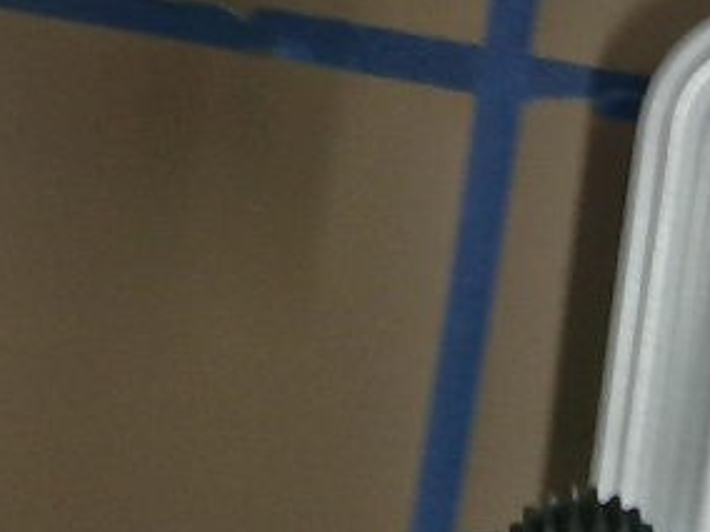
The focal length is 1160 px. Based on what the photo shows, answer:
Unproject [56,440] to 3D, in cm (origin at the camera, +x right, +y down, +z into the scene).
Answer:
(-6.4, 3.8, 26.6)

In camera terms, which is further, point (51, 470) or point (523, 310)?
point (51, 470)

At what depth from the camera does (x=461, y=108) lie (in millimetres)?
237

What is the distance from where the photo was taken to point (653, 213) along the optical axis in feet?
0.760

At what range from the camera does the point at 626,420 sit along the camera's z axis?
24.6 centimetres

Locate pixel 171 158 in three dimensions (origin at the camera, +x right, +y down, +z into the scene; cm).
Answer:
(-3.8, -2.2, 24.6)

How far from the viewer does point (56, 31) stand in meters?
0.242

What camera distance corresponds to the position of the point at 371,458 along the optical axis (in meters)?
0.259

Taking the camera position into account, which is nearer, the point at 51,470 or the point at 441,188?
the point at 441,188

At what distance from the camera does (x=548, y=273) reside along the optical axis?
244 mm

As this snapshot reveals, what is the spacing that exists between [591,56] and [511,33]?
1.7cm

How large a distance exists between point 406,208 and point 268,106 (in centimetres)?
3.5

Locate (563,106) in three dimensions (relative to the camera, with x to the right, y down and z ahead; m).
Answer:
(0.043, -0.033, 0.234)

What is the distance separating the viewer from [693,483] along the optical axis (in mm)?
251

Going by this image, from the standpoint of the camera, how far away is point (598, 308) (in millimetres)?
244

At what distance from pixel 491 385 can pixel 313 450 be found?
0.136 feet

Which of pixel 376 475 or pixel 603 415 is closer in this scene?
pixel 603 415

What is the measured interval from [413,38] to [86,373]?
0.331 feet

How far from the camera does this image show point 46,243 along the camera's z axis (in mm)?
254

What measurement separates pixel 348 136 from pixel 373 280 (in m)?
0.031

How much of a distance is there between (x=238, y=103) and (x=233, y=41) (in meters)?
0.013
